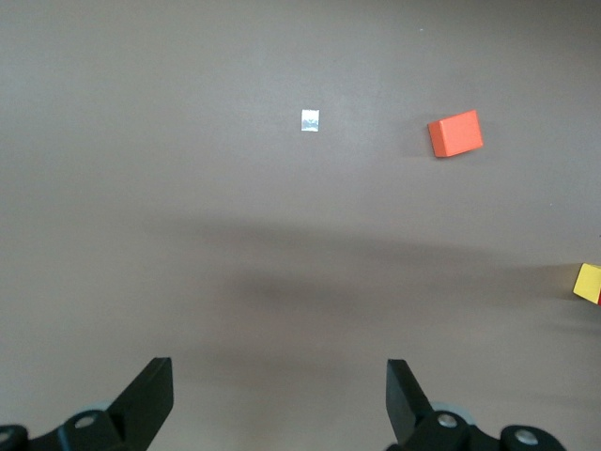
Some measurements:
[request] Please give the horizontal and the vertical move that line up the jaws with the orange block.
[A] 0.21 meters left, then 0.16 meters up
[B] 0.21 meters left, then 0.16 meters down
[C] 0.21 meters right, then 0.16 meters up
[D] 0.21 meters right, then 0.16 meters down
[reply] C
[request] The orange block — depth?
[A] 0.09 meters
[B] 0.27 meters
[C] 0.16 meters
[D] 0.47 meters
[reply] D
